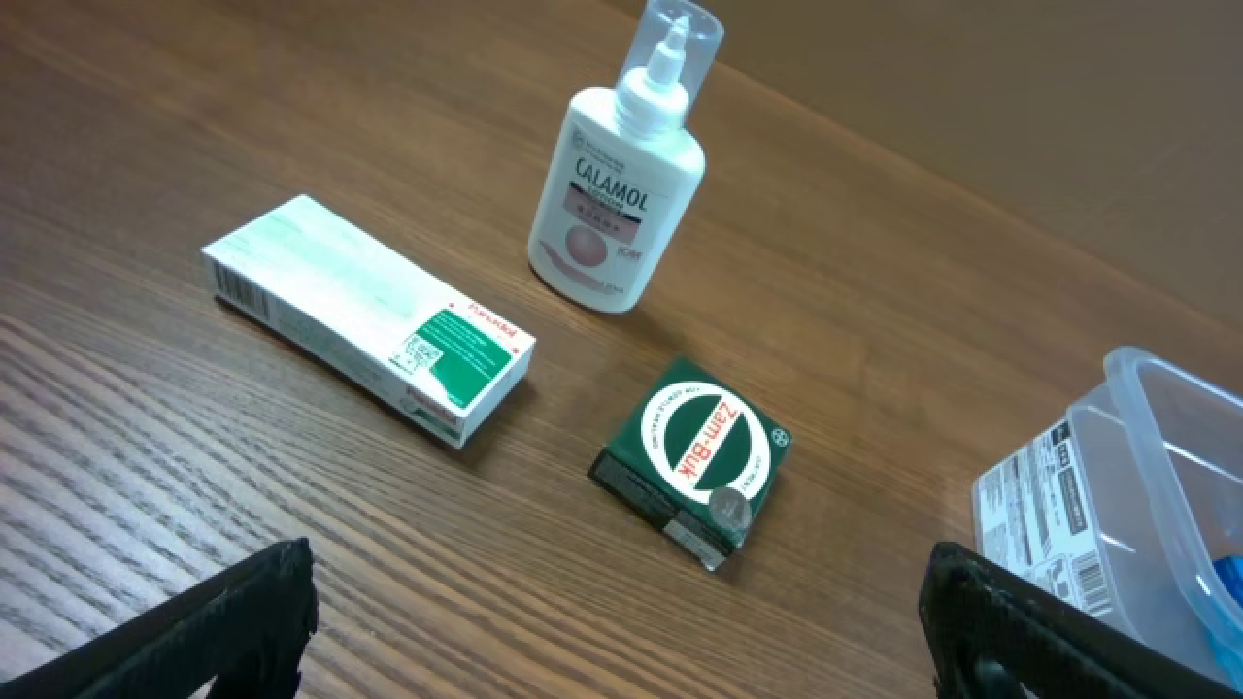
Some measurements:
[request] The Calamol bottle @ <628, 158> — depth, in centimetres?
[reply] 25.2 centimetres
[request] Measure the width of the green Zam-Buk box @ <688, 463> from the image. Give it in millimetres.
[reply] 60 millimetres
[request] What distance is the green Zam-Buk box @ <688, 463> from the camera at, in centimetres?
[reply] 24.5 centimetres
